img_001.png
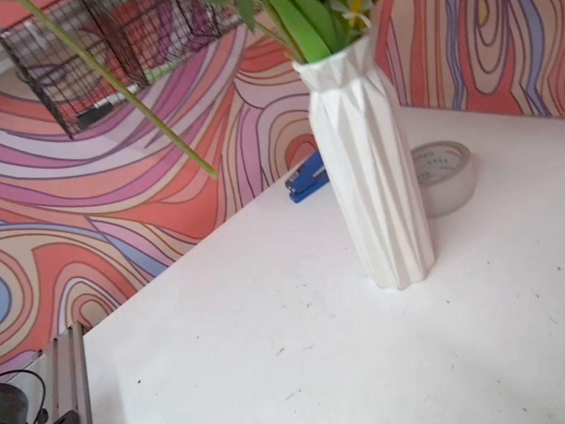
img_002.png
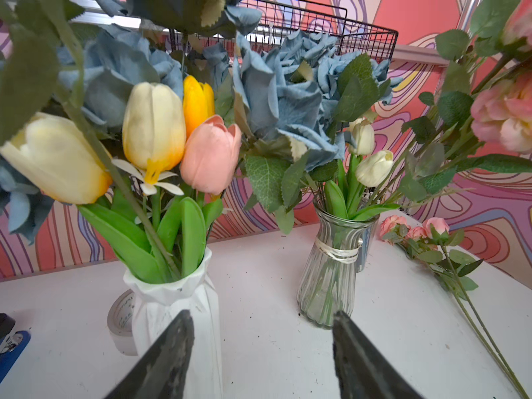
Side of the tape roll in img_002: left.
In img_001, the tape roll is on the right.
